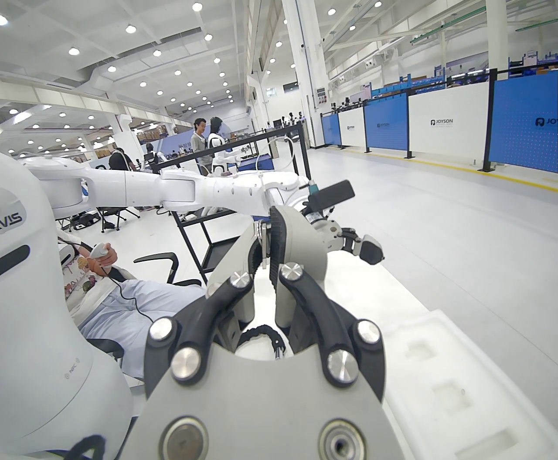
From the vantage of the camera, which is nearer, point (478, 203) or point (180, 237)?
point (478, 203)

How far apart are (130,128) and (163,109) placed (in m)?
1.180

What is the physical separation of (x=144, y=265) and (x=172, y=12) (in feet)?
15.105

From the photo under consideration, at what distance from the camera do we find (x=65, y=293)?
68.0 centimetres

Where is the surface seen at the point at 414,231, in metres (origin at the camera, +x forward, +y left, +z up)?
(1.752, -1.247, -0.118)

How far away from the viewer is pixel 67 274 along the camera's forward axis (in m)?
0.697

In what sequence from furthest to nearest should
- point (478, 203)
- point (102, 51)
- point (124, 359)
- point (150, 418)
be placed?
point (102, 51), point (478, 203), point (124, 359), point (150, 418)

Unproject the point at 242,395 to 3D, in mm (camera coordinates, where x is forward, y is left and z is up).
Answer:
(53, 8, -47)

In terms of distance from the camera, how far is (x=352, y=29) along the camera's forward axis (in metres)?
5.263

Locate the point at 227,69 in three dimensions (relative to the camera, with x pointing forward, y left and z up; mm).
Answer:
(6117, 1335, 4503)

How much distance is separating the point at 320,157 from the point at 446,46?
11.531 ft

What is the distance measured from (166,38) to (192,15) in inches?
37.06

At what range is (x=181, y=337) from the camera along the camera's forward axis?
0.215ft

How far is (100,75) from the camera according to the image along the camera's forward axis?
463.3cm

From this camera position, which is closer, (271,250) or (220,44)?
(271,250)

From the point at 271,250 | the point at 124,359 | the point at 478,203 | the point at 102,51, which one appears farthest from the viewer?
the point at 102,51

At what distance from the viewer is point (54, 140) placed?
220.05 inches

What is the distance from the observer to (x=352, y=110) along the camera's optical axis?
4.840m

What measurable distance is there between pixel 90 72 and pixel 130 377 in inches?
258.72

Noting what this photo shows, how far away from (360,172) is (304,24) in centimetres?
301.5

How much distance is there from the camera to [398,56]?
4939mm

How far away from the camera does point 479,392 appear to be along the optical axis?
30.3cm

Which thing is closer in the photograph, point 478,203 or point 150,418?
point 150,418
